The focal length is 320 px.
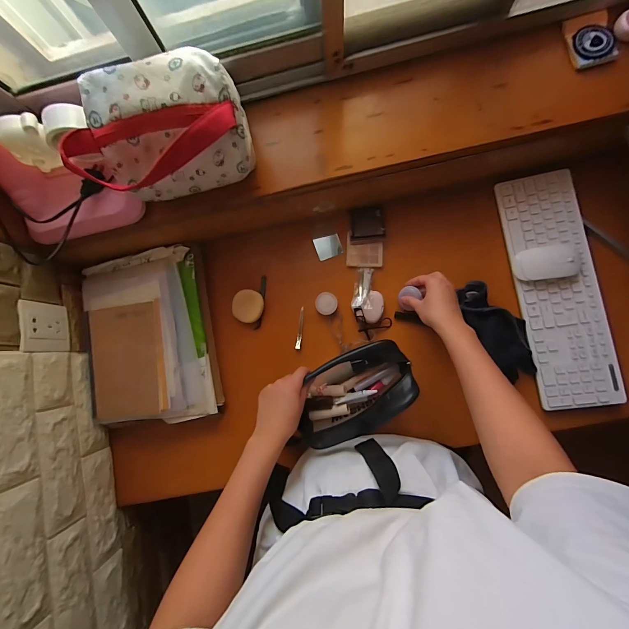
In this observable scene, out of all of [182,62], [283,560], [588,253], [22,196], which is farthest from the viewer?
[588,253]

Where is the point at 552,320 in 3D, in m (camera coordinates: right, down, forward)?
(0.435, 0.010, 0.578)

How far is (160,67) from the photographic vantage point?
0.398 m

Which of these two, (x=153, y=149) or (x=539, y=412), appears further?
(x=539, y=412)

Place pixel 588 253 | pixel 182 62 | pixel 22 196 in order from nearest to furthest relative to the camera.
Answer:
pixel 182 62
pixel 22 196
pixel 588 253

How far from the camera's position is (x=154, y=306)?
0.601 metres

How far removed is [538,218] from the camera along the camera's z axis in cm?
59.4

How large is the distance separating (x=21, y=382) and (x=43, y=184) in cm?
31.7

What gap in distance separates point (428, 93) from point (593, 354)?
1.759 feet

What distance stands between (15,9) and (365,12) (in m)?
0.807

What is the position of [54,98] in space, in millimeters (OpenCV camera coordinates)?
(-453, -377, 550)

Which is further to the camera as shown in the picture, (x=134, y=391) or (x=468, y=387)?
(x=134, y=391)

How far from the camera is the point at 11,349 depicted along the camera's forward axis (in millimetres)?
489

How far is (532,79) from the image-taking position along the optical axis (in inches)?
20.06

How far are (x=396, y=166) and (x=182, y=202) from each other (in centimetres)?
37.3

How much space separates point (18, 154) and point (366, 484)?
67.4 cm

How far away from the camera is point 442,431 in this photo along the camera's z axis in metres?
0.576

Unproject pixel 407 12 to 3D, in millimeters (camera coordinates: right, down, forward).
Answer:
(135, -441, 461)

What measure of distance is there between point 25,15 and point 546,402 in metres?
1.364

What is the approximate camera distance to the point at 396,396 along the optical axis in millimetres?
493

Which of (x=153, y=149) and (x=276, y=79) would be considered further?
(x=276, y=79)

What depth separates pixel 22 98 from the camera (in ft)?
1.704

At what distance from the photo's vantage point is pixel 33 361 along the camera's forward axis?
51.7 centimetres
